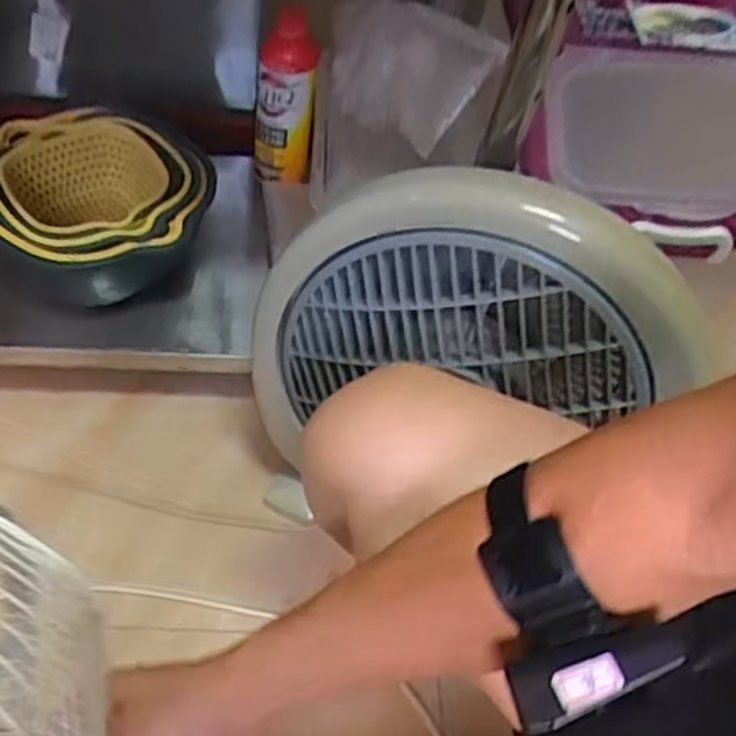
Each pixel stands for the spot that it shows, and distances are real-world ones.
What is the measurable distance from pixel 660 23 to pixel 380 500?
521 millimetres

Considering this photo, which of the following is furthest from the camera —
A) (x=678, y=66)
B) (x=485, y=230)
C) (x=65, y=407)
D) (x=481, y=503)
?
(x=65, y=407)

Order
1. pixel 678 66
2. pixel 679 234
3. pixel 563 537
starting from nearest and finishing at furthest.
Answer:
1. pixel 563 537
2. pixel 679 234
3. pixel 678 66

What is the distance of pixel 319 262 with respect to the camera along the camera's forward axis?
1.956 ft

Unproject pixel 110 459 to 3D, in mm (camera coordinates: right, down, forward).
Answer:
(-269, 93, 782)

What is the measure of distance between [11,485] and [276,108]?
0.51 meters

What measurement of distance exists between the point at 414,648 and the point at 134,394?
550 mm

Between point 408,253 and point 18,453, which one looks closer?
point 408,253

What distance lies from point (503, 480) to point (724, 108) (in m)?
0.52

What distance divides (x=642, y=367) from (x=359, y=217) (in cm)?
21.6

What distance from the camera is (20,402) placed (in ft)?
2.64

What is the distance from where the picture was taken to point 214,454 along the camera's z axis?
31.96 inches

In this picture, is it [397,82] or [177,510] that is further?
[177,510]

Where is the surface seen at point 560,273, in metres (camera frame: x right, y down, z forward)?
(0.120, -0.057, 0.544)

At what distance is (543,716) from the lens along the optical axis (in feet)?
1.03

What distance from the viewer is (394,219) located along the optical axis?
1.841 feet

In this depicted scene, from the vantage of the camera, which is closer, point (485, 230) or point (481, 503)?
point (481, 503)

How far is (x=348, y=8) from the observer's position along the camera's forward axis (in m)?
0.77

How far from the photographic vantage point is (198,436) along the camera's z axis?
824mm

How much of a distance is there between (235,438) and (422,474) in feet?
1.44

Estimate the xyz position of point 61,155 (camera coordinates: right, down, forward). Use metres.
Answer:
(-0.334, -0.229, 0.855)

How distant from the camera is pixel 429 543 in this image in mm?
363

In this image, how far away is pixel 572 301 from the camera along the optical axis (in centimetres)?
54.9
